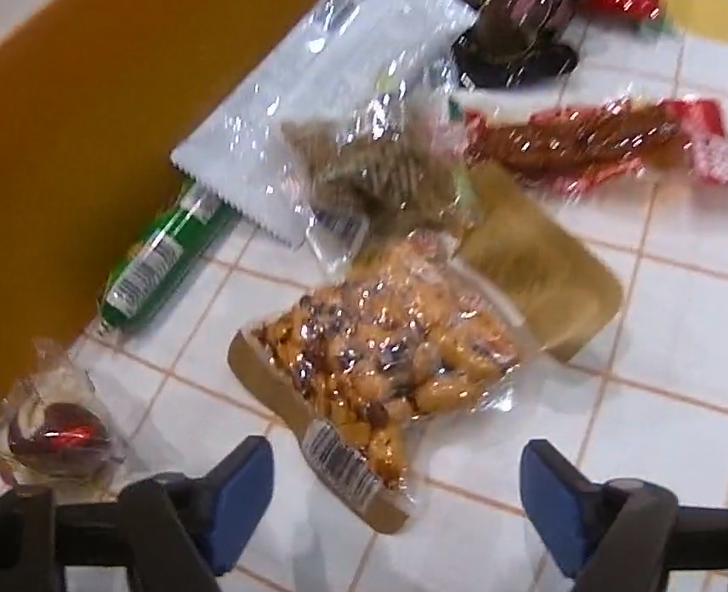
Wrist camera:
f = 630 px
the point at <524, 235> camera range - 183 millimeters
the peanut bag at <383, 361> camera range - 180 millimeters
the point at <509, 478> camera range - 177 millimeters
